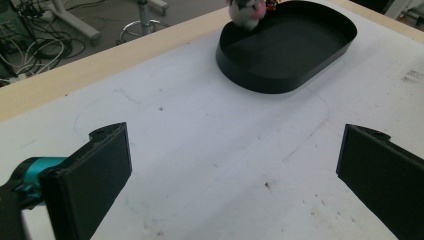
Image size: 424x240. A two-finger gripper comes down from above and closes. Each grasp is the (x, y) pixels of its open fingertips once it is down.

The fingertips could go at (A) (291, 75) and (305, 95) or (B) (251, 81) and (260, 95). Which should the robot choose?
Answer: A

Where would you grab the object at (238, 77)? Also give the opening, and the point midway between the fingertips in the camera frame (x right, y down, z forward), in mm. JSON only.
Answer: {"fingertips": [[299, 73], [310, 89]], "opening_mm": 36, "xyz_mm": [138, -58, 323]}

